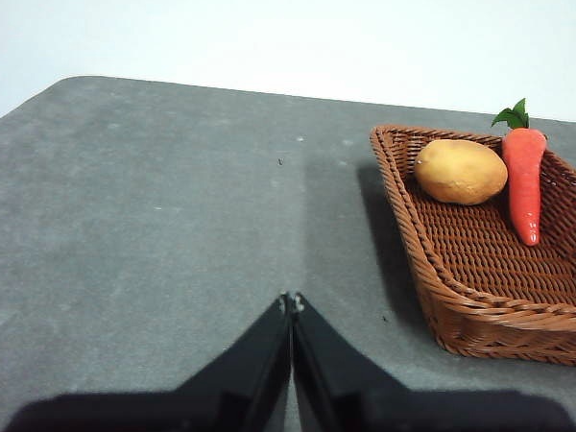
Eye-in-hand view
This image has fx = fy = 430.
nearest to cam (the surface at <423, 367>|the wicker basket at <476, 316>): wicker basket at <476, 316>
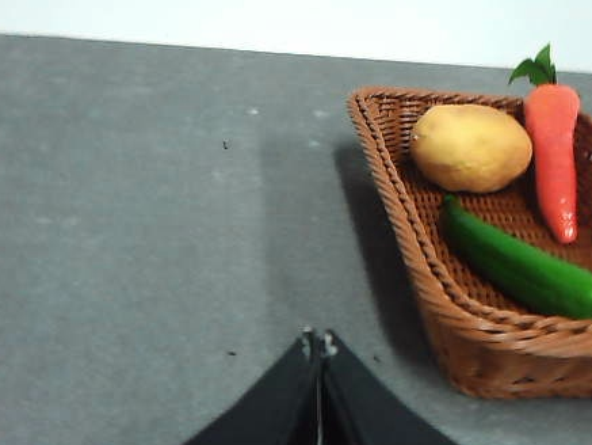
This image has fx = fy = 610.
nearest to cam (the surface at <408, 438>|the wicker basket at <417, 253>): surface at <408, 438>
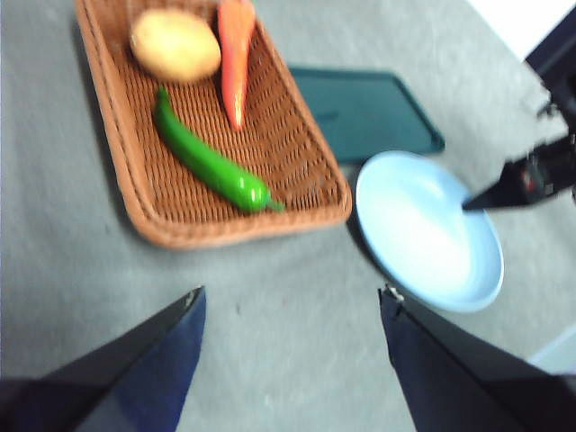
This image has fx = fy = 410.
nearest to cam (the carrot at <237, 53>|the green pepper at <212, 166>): green pepper
